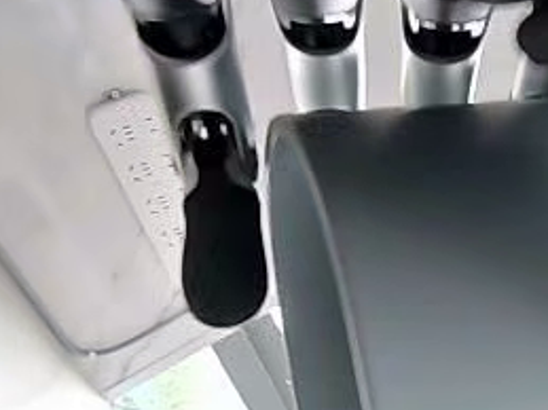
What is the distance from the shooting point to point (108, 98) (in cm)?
76.9

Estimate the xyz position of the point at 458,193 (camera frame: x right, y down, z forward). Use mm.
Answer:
(24, -2, 86)

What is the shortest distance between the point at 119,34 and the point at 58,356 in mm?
340

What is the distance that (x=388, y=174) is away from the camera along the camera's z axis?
0.296 feet

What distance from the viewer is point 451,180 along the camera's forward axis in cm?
8.7

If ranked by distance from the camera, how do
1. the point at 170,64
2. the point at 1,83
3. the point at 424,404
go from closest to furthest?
the point at 424,404 → the point at 170,64 → the point at 1,83

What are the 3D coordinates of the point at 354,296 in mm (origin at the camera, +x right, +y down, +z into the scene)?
(10, 11, 82)

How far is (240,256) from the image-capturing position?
12.8cm

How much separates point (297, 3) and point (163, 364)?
791 millimetres

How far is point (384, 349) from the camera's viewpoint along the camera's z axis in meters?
0.078

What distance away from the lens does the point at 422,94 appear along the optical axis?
14.6 cm

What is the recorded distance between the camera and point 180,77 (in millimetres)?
123

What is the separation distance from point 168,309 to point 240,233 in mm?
740

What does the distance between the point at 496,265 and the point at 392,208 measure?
0.052 feet

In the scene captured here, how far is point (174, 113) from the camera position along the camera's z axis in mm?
128

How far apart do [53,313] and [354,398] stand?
2.360 ft

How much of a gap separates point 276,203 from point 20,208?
26.70 inches

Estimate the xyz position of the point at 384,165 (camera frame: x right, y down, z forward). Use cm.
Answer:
(1.5, -0.6, 9.1)

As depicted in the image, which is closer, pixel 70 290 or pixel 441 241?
pixel 441 241

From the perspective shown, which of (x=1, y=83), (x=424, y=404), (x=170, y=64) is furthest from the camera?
(x=1, y=83)

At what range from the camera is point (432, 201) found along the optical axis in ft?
0.283

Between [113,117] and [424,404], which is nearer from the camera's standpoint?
[424,404]

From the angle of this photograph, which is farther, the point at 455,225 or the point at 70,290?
the point at 70,290
